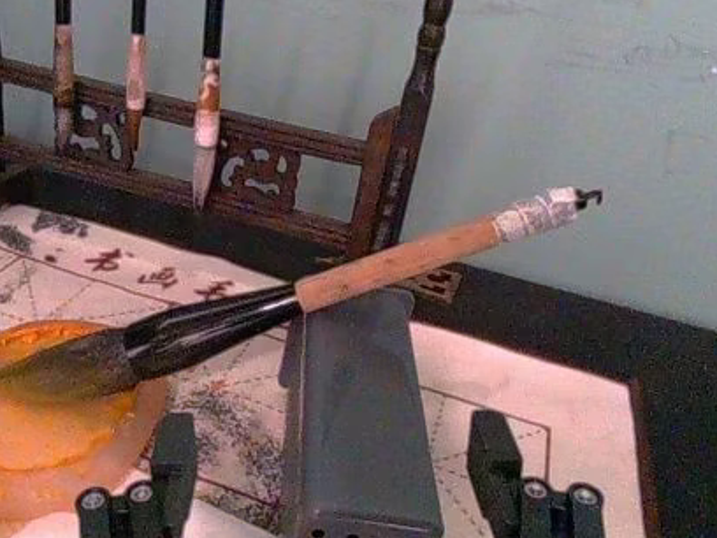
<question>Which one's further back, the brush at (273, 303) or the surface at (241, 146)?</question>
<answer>The surface at (241, 146)</answer>
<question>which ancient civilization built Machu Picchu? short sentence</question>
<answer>The Inca built Machu Picchu in the 15th century.</answer>
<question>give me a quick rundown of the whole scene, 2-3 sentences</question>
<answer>A large brush with a wooden handle rests across a grey block, with its dark tip over a round orange-yellow dish. Under it is a pale sheet with printed grid lines and red characters, and a dark carved wooden rack with more brushes hanging stands behind. Two black gripper fingers show at the bottom, and the wall is a plain blue-green.</answer>
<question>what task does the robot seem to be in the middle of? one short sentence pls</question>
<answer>It looks like a calligraphy setup where the gripper is working with a large brush.</answer>
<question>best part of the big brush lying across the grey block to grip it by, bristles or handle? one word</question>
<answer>Handle</answer>
